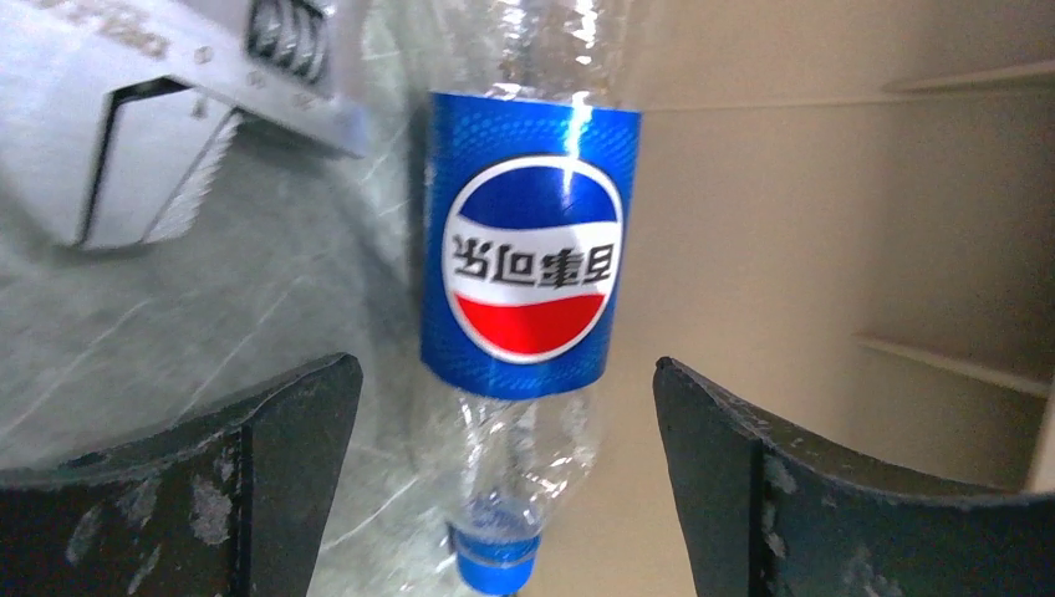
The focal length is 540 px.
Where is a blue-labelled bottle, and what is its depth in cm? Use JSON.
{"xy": [533, 152], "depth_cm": 12.4}
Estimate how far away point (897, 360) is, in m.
0.12
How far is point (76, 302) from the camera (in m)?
0.10
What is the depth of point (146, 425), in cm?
11.1
